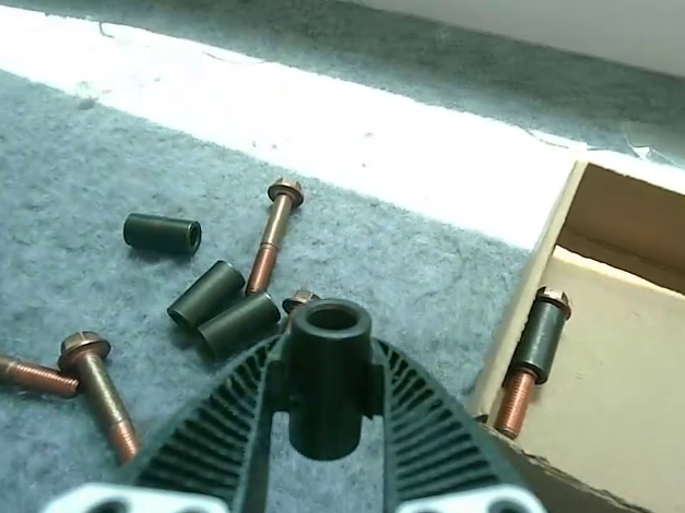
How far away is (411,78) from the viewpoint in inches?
14.73

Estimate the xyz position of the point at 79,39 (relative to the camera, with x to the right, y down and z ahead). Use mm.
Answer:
(-206, -170, 392)

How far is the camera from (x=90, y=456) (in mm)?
197

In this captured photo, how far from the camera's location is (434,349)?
0.754 feet

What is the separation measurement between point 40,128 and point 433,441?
0.334 meters

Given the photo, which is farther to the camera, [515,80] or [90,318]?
[515,80]

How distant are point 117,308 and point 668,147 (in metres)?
0.355

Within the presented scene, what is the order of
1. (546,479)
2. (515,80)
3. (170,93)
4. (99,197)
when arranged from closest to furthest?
(546,479)
(99,197)
(170,93)
(515,80)

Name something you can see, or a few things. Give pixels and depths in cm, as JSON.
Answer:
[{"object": "upright black sleeve", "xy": [325, 378], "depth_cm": 11.3}]

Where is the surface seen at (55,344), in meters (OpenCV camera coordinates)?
(-0.130, 0.040, 0.227)

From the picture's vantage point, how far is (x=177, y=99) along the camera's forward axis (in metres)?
0.346

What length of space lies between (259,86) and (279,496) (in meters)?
0.277

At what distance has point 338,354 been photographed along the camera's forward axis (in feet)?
0.365

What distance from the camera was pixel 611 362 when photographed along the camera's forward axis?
22.7cm

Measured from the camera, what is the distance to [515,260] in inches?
10.43

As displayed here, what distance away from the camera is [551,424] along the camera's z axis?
0.208 metres

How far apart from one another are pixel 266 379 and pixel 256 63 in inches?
12.80

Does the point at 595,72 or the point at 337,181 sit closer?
the point at 337,181
